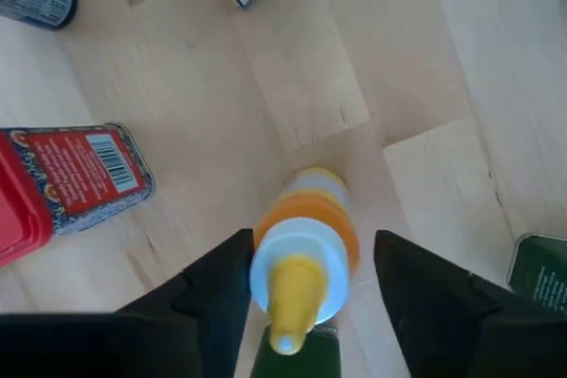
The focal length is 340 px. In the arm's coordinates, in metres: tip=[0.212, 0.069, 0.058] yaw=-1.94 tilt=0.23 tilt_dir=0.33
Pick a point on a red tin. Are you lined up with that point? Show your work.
Red tin: pixel (37, 189)
Where the gripper would land: (319, 244)
Gap right in the image ≈ -0.099 m
Gap up in the image ≈ 0.014 m
Image right, in the arm's axes = (cos(yaw), sin(yaw)) = (cos(-1.94), sin(-1.94)) = (-0.361, -0.933)
Image up, in the arm's axes = (-sin(yaw), cos(yaw)) = (0.933, -0.361)
Move = gap right * image right + gap up * image up = -0.099 * (-0.361, -0.933) + 0.014 * (0.933, -0.361) = (0.049, 0.087) m
Goal = tip + move = (0.212, 0.069) + (0.049, 0.087) = (0.261, 0.156) m
Length of the move = sqrt(0.049^2 + 0.087^2) = 0.100 m
Lined up (within 0.02 m)? 0.100 >= 0.02, so no
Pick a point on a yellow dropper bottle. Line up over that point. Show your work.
Yellow dropper bottle: pixel (301, 261)
Where the gripper would land: (319, 244)
Gap right in the image ≈ -0.003 m
Gap up in the image ≈ 0.004 m
Image right, in the arm's axes = (cos(yaw), sin(yaw)) = (cos(-1.94), sin(-1.94)) = (-0.361, -0.933)
Image up, in the arm's axes = (-sin(yaw), cos(yaw)) = (0.933, -0.361)
Move = gap right * image right + gap up * image up = -0.003 * (-0.361, -0.933) + 0.004 * (0.933, -0.361) = (0.005, 0.001) m
Goal = tip + move = (0.212, 0.069) + (0.005, 0.001) = (0.217, 0.070) m
Length of the move = sqrt(0.005^2 + 0.001^2) = 0.005 m
Lined up before the move (within 0.02 m)? 0.005 < 0.02, so yes
